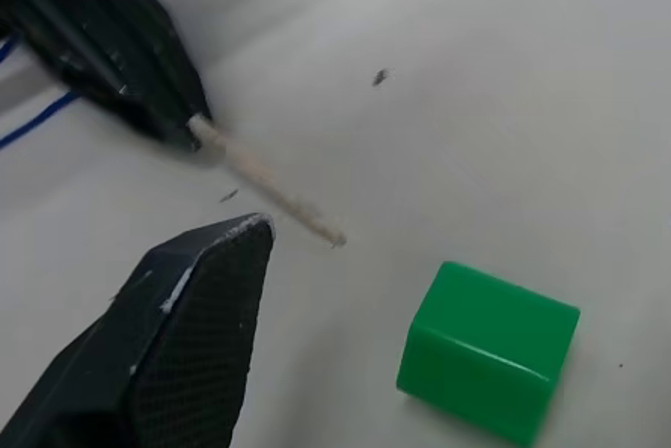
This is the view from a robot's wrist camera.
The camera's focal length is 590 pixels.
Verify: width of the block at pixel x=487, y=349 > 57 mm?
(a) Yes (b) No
(b)
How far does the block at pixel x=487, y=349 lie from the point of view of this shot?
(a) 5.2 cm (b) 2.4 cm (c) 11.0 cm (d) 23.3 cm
(c)
